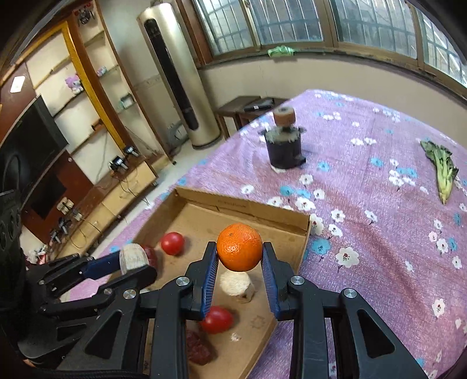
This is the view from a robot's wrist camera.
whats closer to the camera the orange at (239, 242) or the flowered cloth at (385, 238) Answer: orange
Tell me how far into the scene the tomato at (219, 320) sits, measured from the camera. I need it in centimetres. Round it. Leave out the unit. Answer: 14
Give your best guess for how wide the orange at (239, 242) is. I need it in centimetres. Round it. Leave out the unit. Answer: 3
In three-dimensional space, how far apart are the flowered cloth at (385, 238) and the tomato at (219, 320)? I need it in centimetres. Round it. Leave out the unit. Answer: 20
